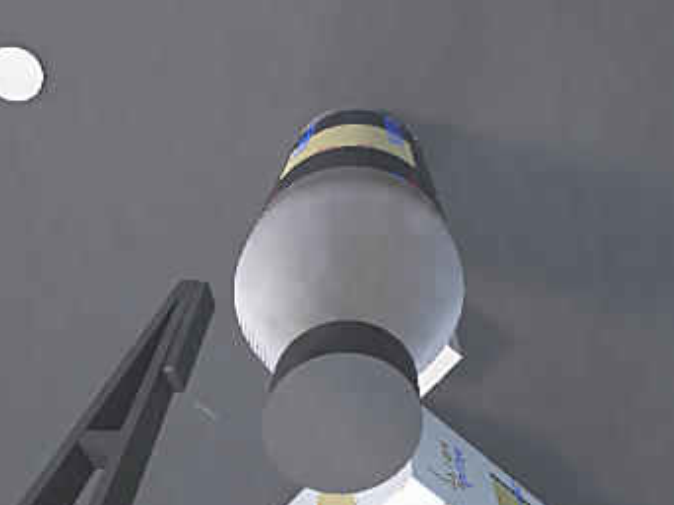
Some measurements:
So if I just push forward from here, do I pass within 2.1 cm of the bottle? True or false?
false

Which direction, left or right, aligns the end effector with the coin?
left

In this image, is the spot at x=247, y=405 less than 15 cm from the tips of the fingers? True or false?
false

